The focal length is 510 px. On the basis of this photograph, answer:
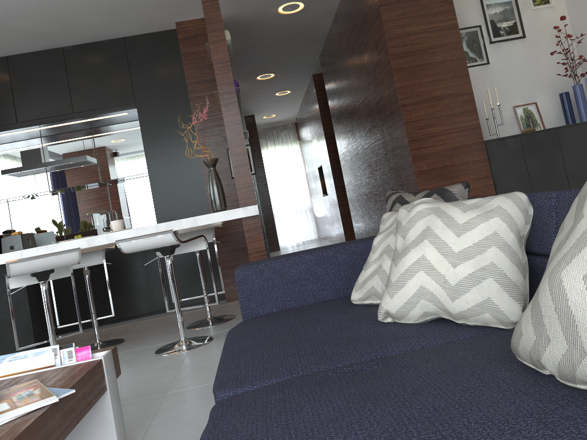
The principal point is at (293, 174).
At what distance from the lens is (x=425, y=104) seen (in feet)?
12.0

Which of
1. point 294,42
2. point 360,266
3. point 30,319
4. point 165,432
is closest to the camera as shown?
point 165,432

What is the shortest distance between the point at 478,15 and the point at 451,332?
3552 mm

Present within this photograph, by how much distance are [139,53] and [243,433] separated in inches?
168

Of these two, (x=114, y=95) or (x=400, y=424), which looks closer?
(x=400, y=424)

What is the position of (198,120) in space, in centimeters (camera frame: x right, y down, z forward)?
(-85, -49, 452)

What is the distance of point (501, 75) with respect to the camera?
4166 millimetres

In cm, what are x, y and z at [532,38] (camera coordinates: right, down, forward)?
(199, -114, 421)

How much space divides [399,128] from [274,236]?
19.1ft

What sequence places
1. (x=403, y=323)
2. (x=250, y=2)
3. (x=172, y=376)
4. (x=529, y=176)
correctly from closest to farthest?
1. (x=403, y=323)
2. (x=172, y=376)
3. (x=529, y=176)
4. (x=250, y=2)

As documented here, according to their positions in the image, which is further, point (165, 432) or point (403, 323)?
point (165, 432)

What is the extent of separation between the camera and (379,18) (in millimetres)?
3739

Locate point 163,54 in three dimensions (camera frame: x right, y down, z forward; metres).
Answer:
(-1.21, -1.11, 4.69)

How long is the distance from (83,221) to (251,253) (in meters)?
2.80

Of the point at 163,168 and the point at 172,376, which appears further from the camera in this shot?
the point at 163,168

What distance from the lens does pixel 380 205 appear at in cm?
475

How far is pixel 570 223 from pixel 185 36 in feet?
13.7

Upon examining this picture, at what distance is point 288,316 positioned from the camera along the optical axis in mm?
1778

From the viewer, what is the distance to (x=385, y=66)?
3805 mm

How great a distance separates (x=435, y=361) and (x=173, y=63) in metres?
4.13

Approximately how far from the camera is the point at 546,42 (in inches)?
166

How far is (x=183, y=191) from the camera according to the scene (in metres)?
4.60

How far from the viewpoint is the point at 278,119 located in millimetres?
10395
